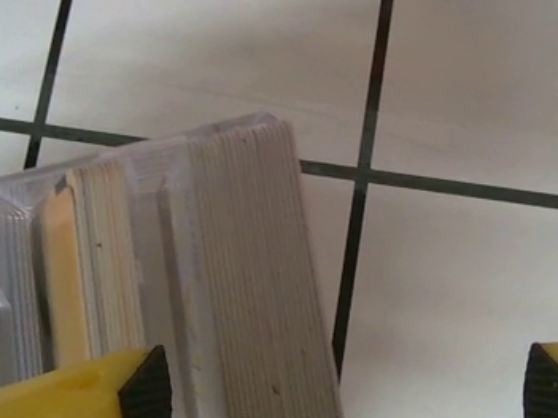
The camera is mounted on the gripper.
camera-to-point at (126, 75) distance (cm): 19.2
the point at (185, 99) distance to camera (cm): 18.8
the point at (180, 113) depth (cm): 18.8
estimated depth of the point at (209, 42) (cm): 18.8
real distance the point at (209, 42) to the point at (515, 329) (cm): 12.1
